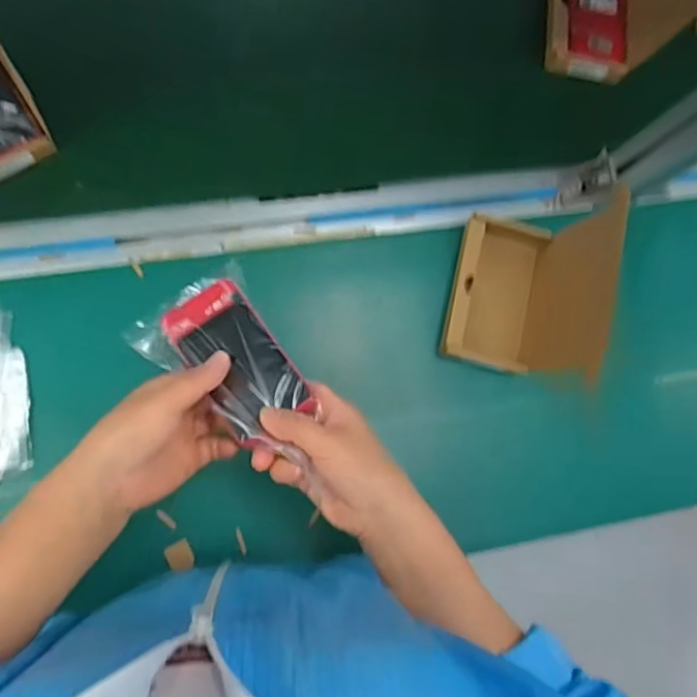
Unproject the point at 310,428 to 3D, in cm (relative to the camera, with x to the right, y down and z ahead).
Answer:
(-2.5, 5.3, 39.3)

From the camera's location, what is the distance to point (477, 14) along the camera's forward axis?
26.24 inches

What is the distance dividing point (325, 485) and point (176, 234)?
28.0cm

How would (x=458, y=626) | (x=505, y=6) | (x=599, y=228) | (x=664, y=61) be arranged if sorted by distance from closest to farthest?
(x=458, y=626) < (x=599, y=228) < (x=664, y=61) < (x=505, y=6)

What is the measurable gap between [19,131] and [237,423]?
12.68 inches

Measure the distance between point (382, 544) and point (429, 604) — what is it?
0.148ft

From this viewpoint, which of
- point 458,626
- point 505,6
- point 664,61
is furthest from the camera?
point 505,6

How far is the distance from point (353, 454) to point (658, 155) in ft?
1.222

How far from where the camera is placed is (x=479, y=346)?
0.532 m

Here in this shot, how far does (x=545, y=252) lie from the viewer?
1.815 feet

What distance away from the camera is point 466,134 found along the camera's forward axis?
71.9 centimetres

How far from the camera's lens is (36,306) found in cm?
49.2

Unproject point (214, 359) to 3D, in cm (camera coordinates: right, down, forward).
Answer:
(-9.0, 0.7, 39.9)

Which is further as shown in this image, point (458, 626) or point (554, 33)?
point (554, 33)

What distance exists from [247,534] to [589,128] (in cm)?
53.2

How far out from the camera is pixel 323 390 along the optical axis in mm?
426

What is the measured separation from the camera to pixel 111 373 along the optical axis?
49.7 centimetres

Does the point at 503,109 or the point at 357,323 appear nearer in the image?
the point at 357,323

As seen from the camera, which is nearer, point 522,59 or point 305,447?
point 305,447

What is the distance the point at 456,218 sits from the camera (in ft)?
1.830

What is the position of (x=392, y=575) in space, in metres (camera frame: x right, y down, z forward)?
(0.028, 0.142, 0.372)

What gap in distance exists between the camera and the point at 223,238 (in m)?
0.531

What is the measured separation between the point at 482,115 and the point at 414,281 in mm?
272
